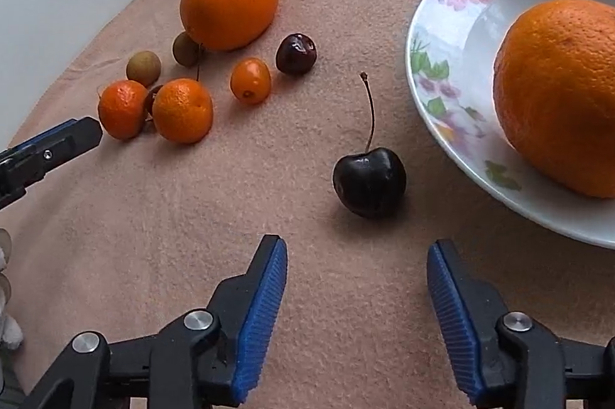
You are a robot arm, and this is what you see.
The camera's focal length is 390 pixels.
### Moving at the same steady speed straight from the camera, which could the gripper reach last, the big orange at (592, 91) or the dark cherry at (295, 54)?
the dark cherry

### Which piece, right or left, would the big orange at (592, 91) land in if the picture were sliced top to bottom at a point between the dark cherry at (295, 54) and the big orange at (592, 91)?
right

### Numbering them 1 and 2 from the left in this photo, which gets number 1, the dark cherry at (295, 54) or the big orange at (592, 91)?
the dark cherry

